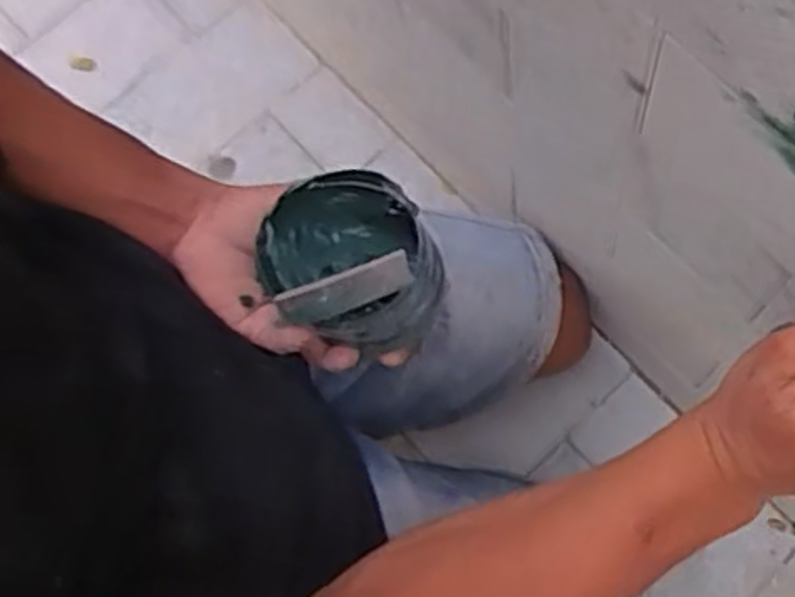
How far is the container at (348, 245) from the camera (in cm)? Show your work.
Edges: (255, 263), (443, 263)
Actual span ≈ 10.2 cm
Span in the image = 443 - 255 = 188 px
Focal length ≈ 970 px
Distance from the camera = focal length × actual span / span in the image = 970 × 10.2 / 188 = 52.6 cm
